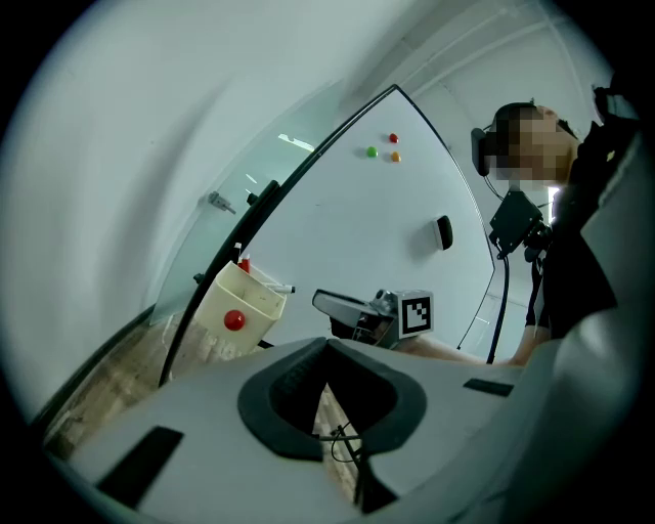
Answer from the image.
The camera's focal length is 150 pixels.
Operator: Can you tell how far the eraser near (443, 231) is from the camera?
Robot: 419 mm
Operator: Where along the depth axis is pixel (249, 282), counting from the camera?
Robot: 256 mm
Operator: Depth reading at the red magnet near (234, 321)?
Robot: 191 mm
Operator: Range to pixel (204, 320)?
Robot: 193 mm
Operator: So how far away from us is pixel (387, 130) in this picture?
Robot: 337 mm
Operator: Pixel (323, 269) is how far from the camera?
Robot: 348 mm
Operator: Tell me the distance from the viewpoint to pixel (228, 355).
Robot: 1033 mm
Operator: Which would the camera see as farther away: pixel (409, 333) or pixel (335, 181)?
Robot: Pixel (335, 181)
